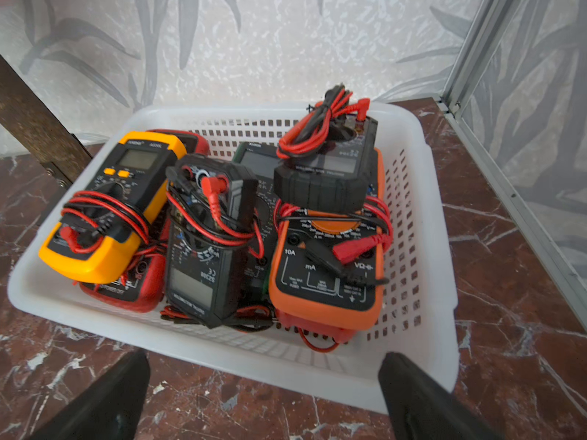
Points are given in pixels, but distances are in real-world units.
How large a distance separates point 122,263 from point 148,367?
12.3 cm

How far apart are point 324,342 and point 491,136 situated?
0.422 m

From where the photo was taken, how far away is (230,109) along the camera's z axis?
0.305 metres

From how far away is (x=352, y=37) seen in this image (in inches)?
16.33

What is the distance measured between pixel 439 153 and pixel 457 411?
385mm

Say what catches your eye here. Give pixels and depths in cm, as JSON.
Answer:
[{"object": "basket", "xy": [428, 213], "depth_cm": 20.6}]

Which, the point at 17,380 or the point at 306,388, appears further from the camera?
the point at 17,380

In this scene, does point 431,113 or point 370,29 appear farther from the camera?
point 431,113

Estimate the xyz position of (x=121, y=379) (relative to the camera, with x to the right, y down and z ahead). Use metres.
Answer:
(-0.055, 0.047, 0.072)

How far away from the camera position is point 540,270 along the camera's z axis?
0.293 meters

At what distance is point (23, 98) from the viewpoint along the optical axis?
256 millimetres

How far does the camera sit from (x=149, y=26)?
361 millimetres

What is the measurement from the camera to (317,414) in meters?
0.226

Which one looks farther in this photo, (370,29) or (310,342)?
(370,29)

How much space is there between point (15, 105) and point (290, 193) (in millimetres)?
348

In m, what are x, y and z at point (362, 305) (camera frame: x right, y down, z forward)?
(0.042, 0.050, 0.163)

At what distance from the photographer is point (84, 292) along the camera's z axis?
220 millimetres

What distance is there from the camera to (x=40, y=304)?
17.4 cm
